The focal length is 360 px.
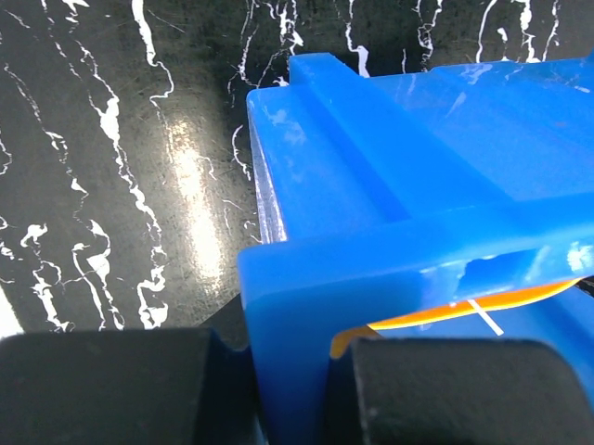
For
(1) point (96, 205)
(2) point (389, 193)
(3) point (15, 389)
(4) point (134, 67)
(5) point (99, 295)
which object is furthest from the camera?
(5) point (99, 295)

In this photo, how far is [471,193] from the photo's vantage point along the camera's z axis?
0.238 feet

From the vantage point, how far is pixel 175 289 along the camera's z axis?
0.295 m

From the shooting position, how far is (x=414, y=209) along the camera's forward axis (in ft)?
0.228

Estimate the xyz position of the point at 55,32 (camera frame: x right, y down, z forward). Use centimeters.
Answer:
(-14.7, -11.7, 21.7)

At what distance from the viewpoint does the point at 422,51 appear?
10.24 inches

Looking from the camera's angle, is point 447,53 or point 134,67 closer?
point 134,67

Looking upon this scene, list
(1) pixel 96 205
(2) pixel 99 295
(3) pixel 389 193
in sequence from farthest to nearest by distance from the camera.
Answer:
(2) pixel 99 295, (1) pixel 96 205, (3) pixel 389 193

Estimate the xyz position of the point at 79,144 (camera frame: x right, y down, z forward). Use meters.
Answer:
(-0.148, -0.055, 0.242)

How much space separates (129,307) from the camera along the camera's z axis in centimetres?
29.3

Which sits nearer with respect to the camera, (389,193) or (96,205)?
(389,193)

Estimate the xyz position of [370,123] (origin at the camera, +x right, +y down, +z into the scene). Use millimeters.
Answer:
(20, -29, 101)

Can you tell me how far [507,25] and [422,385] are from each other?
316mm

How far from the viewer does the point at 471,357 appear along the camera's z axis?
0.036 metres

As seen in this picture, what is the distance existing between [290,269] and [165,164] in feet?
0.748

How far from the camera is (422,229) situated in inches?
2.48

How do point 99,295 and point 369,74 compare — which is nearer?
point 369,74

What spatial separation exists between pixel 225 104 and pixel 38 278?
0.193 meters

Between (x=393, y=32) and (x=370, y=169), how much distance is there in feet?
0.705

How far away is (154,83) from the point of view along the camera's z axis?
0.237 m

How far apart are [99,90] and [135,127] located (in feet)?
0.100

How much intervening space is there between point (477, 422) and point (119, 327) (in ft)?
1.050

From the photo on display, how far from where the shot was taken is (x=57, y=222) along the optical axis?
0.258m
